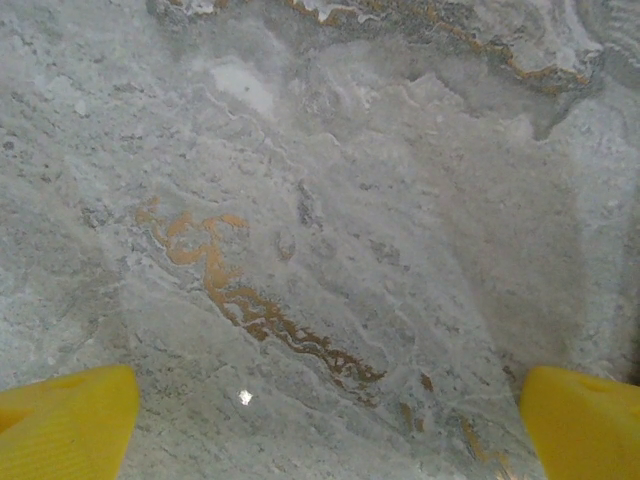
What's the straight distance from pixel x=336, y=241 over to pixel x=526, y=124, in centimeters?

5.0

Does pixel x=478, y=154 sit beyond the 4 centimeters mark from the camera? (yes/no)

Yes

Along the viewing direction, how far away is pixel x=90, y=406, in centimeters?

7.6

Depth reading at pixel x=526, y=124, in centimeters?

8.8

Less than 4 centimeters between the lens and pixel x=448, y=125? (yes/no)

No

